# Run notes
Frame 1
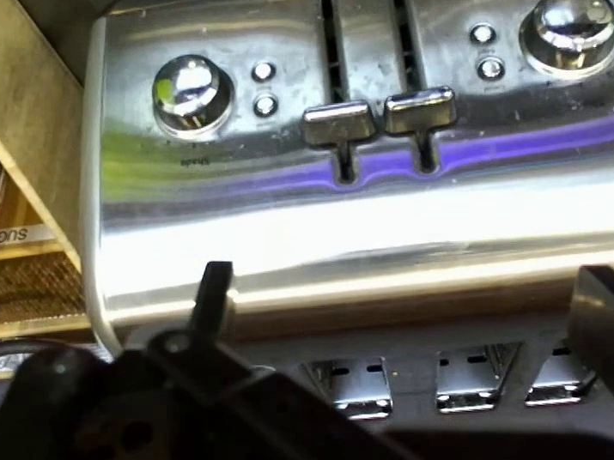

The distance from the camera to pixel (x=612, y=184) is 25.2 cm.
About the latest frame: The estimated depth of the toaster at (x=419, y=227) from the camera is 26.0 cm.
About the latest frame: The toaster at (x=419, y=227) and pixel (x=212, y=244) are 8.8 cm apart.
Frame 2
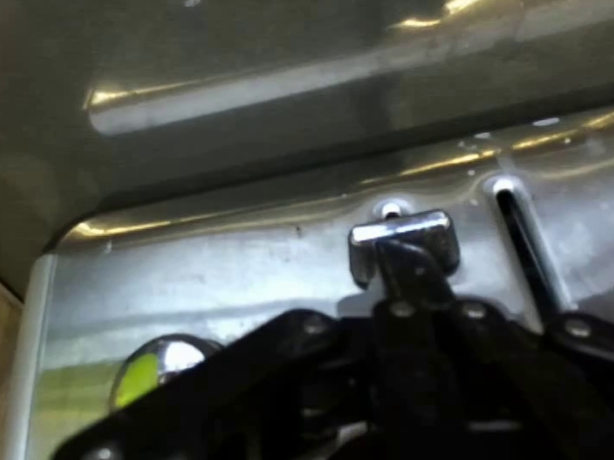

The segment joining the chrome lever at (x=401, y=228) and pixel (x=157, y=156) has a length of 10.6 cm.
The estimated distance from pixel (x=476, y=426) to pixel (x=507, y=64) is 15.5 cm.
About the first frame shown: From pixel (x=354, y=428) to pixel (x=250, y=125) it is 21.2 cm.
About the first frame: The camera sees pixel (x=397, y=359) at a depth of 31.5 cm.
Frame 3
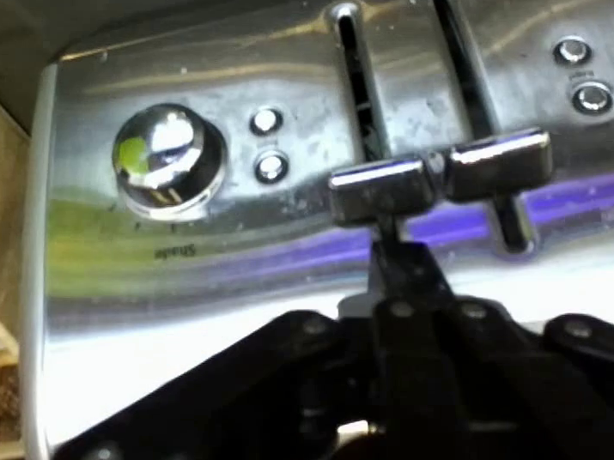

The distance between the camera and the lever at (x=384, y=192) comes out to 18.2 cm.
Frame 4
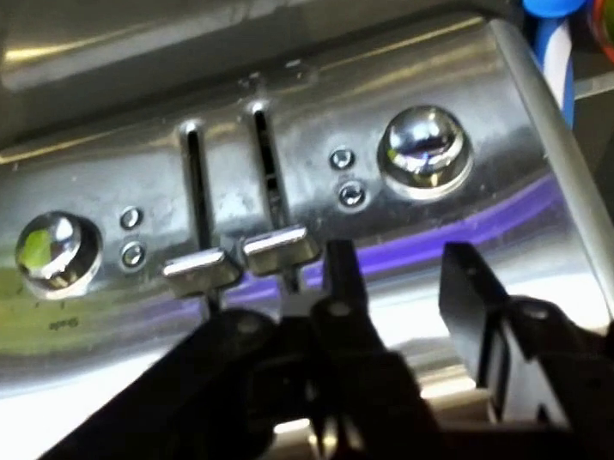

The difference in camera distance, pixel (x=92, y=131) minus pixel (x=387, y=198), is 5.9 cm.
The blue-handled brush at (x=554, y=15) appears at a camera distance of 32.2 cm.
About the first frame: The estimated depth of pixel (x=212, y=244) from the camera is 27.1 cm.
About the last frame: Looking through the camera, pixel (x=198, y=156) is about 30.4 cm away.
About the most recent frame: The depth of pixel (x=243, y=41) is 32.8 cm.
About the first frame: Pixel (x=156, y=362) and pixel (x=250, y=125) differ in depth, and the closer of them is pixel (x=156, y=362).
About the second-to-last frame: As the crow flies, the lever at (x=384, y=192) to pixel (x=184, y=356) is 7.7 cm.
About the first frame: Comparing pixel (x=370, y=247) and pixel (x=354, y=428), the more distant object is pixel (x=370, y=247).
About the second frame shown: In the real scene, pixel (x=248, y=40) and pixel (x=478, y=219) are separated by 9.3 cm, point to point.
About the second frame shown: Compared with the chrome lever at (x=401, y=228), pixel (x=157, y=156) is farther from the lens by 5.9 cm.
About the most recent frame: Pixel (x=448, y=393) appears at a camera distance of 24.1 cm.
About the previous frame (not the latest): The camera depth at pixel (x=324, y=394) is 12.2 cm.
